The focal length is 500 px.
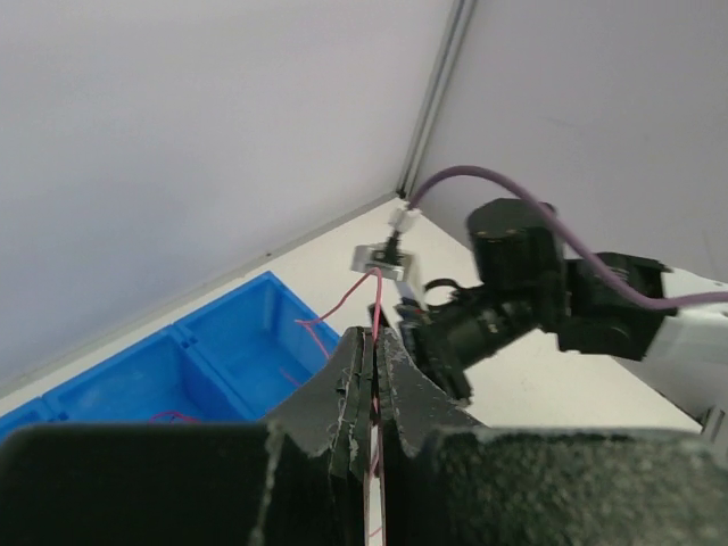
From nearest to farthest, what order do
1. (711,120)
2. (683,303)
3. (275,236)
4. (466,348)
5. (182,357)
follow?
(683,303) → (466,348) → (182,357) → (711,120) → (275,236)

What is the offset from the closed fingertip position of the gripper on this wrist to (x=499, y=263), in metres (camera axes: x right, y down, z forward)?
(0.103, -0.026, 0.232)

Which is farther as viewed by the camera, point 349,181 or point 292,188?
point 349,181

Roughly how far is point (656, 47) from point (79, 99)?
0.723 m

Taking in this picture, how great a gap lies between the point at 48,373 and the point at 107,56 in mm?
431

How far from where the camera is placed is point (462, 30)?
84.3cm

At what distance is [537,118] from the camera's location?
83.0 cm

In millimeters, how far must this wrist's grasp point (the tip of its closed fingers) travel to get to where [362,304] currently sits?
701

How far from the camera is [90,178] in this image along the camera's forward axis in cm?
55.4

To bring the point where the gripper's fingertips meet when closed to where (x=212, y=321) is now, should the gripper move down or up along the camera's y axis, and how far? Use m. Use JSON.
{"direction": "down", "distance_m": 0.044}

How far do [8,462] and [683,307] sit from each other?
39.9 cm

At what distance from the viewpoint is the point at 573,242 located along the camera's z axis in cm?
36.9

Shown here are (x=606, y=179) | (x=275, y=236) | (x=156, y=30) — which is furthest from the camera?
(x=275, y=236)

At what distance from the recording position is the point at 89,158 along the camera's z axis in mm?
538

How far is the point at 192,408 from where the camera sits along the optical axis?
0.653 metres

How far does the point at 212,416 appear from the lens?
625mm

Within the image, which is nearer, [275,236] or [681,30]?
[681,30]

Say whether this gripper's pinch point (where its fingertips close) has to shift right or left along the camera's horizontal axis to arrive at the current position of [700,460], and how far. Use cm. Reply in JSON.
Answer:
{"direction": "right", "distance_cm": 1.8}

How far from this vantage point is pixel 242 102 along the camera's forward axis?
25.07 inches

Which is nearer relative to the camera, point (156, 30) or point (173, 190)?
point (156, 30)

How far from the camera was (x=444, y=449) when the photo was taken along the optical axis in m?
0.032

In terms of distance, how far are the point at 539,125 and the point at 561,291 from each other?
544mm

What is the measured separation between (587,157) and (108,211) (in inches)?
28.10

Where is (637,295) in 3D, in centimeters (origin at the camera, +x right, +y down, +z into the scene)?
(19.6, 1.6, 34.5)

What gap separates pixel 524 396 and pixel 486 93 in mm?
528

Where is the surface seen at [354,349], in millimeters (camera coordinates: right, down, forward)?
(-2, 18, 118)

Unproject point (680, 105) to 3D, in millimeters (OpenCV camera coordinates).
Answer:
(448, -237, 676)
